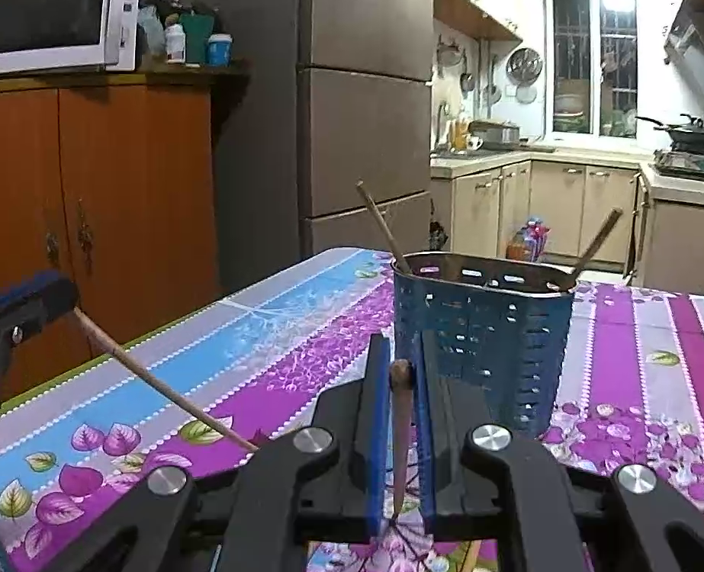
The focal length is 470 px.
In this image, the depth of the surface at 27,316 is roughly 16 cm.
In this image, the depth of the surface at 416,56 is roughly 128 cm.
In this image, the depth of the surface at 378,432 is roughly 9 cm.
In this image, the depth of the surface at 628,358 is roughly 48 cm.
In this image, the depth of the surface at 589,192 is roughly 282 cm.
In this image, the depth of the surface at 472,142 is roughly 303 cm.
